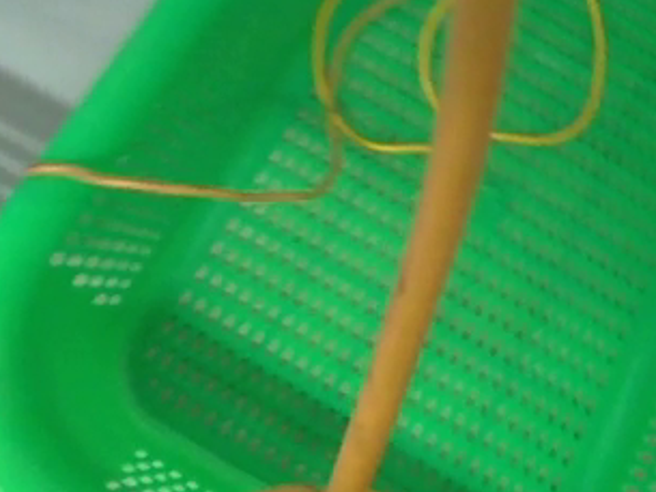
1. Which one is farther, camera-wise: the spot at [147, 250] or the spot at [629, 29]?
spot at [629, 29]
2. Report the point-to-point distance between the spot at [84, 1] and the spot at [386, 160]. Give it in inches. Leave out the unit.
5.8
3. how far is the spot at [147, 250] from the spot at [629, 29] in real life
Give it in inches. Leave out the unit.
9.7
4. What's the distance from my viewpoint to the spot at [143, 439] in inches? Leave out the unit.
12.4
